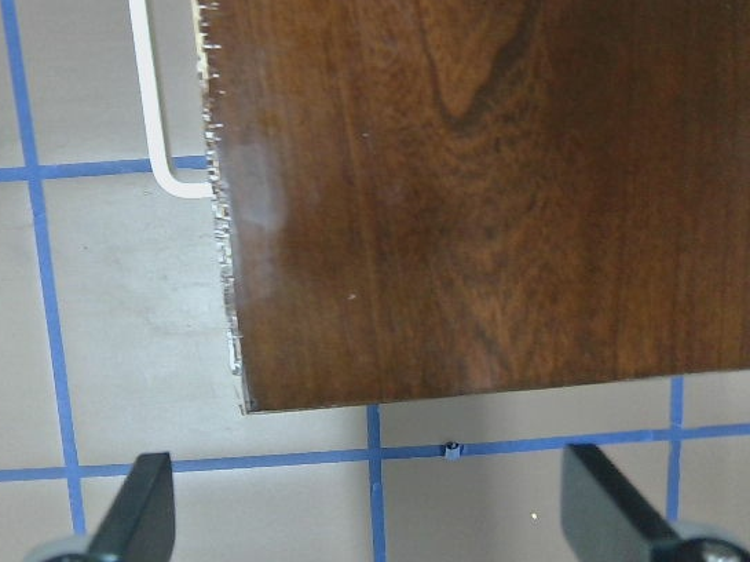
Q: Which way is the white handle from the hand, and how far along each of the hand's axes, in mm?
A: left by 93 millimetres, then up by 100 millimetres, then forward by 164 millimetres
